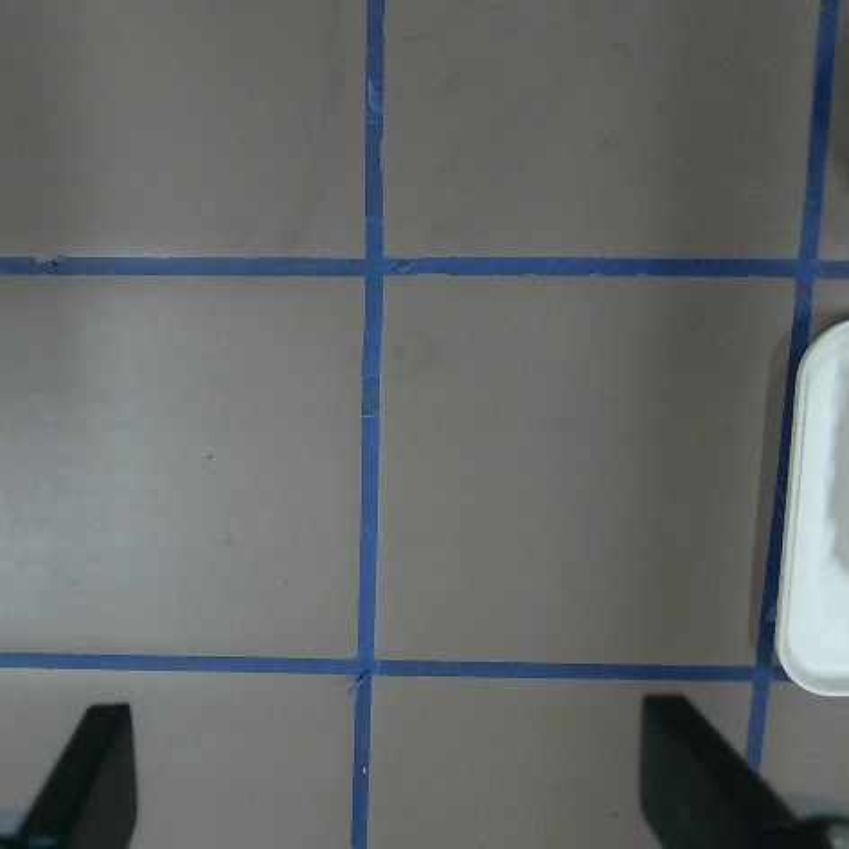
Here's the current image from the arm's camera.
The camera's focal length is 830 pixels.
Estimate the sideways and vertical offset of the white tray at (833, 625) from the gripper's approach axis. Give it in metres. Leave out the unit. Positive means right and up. [0.290, -0.095]
